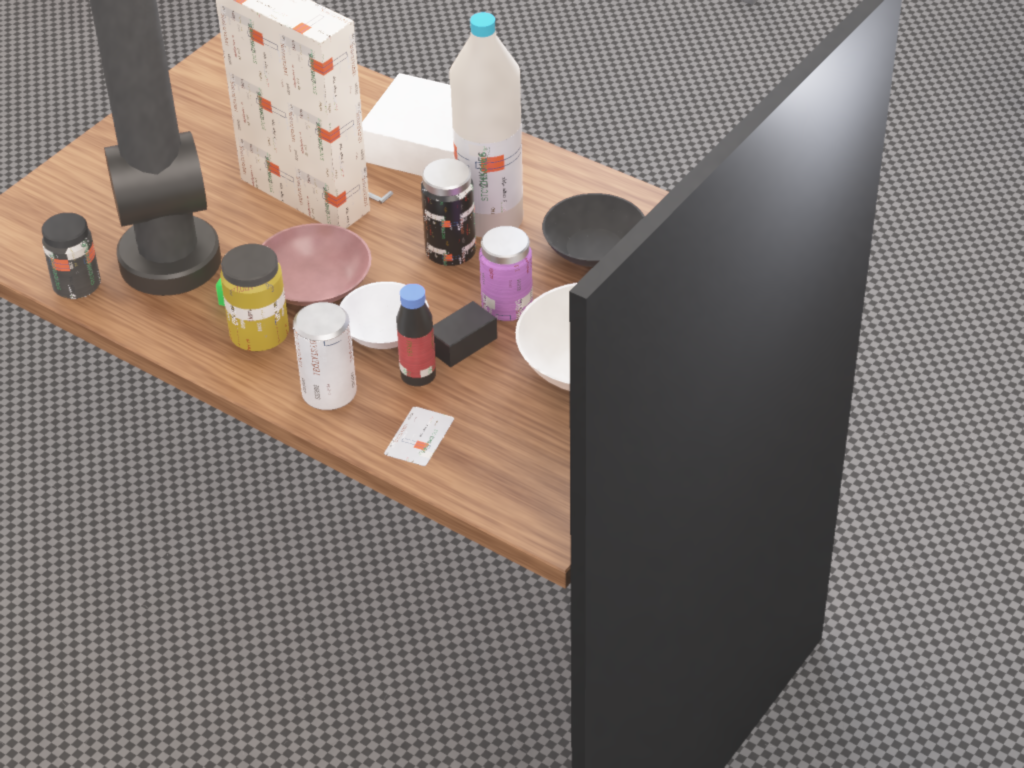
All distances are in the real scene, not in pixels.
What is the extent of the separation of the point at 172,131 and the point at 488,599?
1.04 metres

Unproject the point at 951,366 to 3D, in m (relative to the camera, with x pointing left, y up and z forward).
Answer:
(-0.759, 0.030, 3.660)

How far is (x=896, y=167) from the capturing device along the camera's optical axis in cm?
405.8

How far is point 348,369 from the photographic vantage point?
2.52 m

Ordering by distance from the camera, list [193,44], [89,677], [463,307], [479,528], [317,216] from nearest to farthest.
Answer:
1. [479,528]
2. [463,307]
3. [317,216]
4. [89,677]
5. [193,44]

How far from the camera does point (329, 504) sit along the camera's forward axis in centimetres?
346.0

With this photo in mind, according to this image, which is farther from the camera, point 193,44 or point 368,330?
point 193,44

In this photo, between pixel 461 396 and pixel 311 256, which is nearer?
pixel 461 396

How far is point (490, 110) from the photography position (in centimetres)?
262.9

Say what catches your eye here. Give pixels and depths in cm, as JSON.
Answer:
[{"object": "card", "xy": [419, 436], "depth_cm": 251.2}, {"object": "bowl", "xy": [588, 226], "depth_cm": 277.5}]

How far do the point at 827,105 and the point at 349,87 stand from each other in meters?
0.63

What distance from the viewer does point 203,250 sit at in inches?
106.79

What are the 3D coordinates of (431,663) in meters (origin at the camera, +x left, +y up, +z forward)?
(0.122, -0.425, 3.219)

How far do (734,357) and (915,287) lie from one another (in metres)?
1.46

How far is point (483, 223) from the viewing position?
2.76 metres

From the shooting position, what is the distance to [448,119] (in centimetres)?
286.6

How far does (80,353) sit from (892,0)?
71.81 inches

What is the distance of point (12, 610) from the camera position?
331.3 cm
